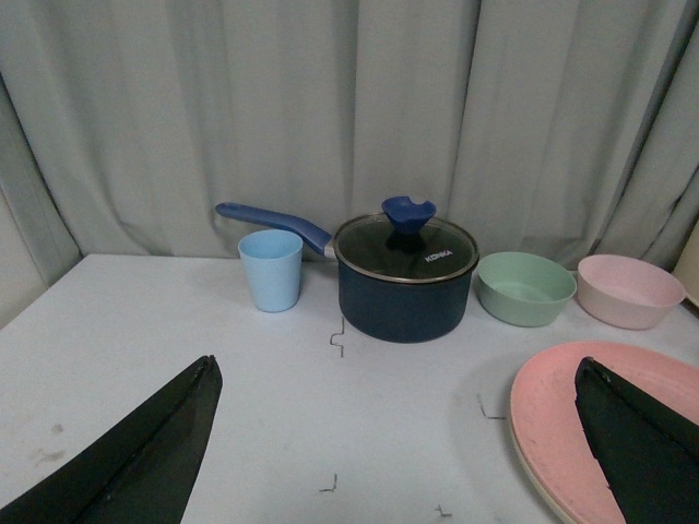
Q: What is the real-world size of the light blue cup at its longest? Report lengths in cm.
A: Approximately 10.4 cm
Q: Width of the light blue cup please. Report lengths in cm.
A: Approximately 6.4 cm
